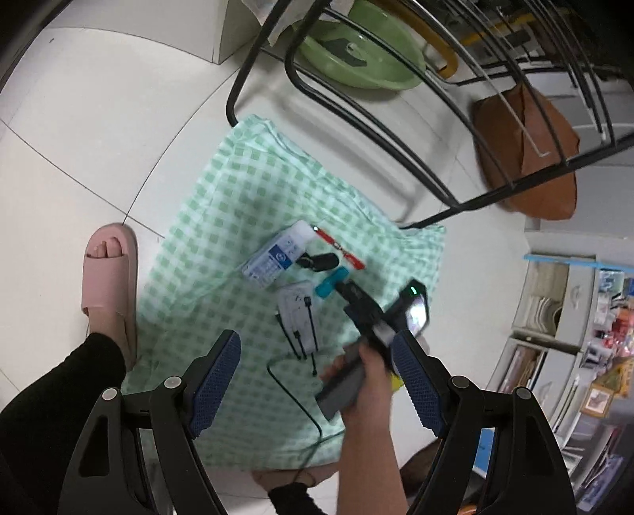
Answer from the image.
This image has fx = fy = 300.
* **measured depth of the spot at (165, 180):** 32 cm
* **measured depth of the spot at (383, 61):** 46 cm
* **measured depth of the spot at (182, 243):** 34 cm
* **measured depth of the spot at (195, 355):** 36 cm
